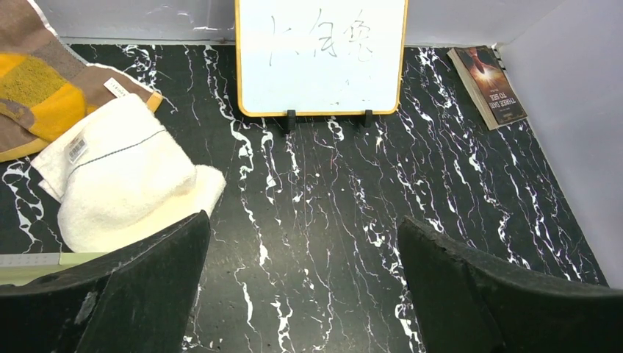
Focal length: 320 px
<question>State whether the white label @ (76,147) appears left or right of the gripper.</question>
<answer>Left.</answer>
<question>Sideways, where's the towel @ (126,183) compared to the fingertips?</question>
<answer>Left: 21 cm.</answer>
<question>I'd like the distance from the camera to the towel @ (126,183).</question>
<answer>37 cm.</answer>
